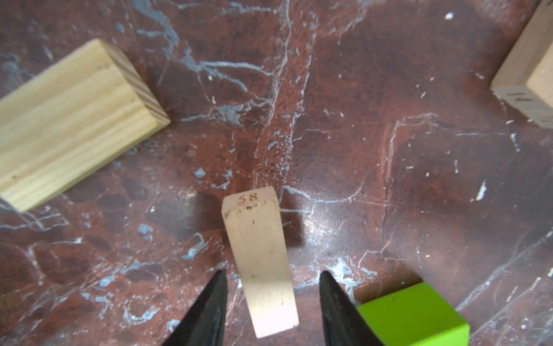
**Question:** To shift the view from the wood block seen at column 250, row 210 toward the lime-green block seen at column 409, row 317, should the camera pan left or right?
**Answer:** Right

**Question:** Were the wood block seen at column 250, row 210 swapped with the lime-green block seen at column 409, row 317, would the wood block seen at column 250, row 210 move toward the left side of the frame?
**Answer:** No

